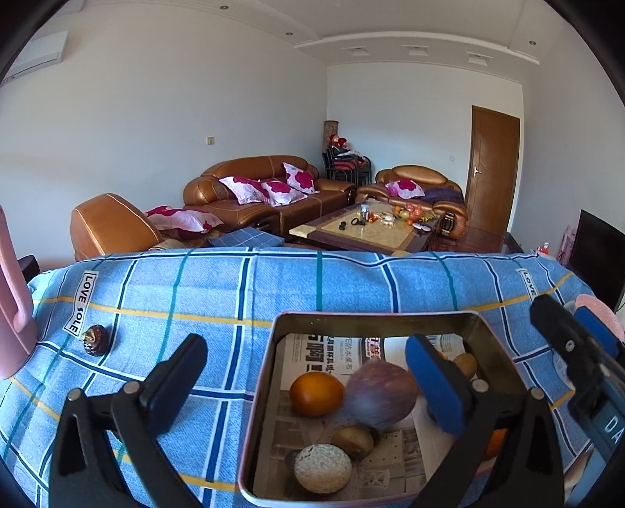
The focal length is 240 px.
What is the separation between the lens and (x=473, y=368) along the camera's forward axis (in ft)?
0.529

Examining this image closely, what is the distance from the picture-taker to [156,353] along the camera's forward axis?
0.192 metres

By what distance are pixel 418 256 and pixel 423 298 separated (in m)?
0.060

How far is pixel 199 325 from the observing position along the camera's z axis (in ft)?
0.725

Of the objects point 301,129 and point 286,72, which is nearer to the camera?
point 286,72

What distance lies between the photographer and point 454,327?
205mm

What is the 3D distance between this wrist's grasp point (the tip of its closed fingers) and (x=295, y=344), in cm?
8.7

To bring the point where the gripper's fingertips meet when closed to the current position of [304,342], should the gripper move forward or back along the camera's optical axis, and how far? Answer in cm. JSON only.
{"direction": "forward", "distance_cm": 8.1}

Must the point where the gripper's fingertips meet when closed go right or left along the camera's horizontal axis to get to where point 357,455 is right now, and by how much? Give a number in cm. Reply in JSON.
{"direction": "right", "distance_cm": 3.2}

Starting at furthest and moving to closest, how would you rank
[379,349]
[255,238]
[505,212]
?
[505,212] → [255,238] → [379,349]

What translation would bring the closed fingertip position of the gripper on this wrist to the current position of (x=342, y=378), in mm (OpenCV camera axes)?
(32, 60, 57)

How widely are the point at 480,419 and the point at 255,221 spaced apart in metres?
1.912

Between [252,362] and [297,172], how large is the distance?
9.826ft

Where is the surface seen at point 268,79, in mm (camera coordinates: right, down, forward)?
(-509, -2606, 2537)

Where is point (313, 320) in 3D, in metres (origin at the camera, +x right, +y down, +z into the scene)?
(0.006, 0.045, 0.202)

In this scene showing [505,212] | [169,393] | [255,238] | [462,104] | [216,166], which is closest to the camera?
[169,393]

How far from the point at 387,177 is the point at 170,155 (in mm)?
3051

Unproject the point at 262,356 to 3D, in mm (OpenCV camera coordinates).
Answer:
(-41, 84, 210)

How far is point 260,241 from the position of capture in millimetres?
1304

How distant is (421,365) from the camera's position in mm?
90

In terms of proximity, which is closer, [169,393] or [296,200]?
[169,393]

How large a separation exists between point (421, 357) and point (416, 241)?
1455 mm

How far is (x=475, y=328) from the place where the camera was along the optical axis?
19.2 cm

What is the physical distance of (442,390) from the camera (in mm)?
70

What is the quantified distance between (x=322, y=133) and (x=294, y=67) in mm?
1395

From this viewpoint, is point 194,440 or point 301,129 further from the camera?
point 301,129

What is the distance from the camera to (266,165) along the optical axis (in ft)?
8.879
